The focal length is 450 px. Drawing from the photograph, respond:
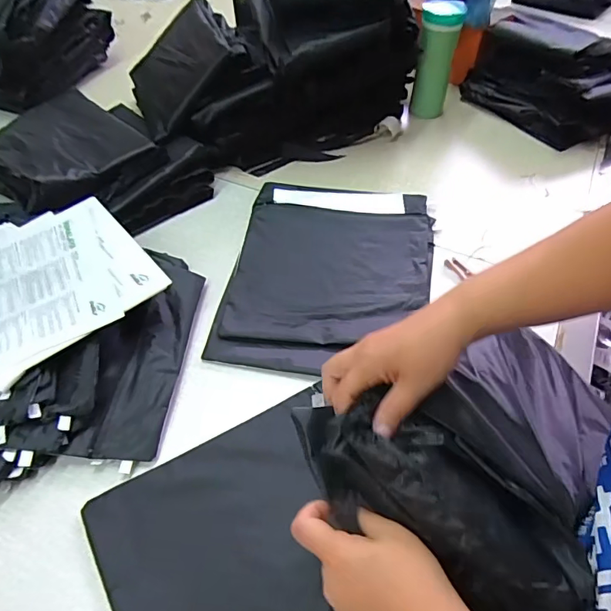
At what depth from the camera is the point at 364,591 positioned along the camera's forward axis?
276 millimetres

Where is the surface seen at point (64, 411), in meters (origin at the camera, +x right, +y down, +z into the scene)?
(-0.253, 0.114, 0.493)

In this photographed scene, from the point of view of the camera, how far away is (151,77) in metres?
0.870

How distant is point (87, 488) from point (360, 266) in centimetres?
44.4

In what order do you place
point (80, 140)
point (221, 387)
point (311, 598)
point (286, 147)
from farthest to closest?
1. point (286, 147)
2. point (80, 140)
3. point (221, 387)
4. point (311, 598)

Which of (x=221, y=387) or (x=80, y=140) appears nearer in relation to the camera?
(x=221, y=387)

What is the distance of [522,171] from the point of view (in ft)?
2.865

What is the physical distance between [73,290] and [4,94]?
60.5cm

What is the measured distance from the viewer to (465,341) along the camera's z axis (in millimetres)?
332

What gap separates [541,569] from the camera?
0.875ft

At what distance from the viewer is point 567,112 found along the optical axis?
904mm

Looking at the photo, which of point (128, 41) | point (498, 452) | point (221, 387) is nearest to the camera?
point (498, 452)

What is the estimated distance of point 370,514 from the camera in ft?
1.056

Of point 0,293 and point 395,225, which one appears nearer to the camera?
point 0,293

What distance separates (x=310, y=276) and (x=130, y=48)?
95.2 cm

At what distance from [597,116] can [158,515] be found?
1037 millimetres

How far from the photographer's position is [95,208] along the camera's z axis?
0.650 m

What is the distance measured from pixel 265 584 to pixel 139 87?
0.854 meters

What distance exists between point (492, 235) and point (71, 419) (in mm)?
643

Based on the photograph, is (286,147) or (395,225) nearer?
(395,225)

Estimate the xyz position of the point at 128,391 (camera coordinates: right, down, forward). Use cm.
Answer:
(-20.1, 10.1, 53.0)

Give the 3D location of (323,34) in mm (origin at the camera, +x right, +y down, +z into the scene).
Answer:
(33, -430, 784)

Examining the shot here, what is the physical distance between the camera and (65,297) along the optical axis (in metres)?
0.563
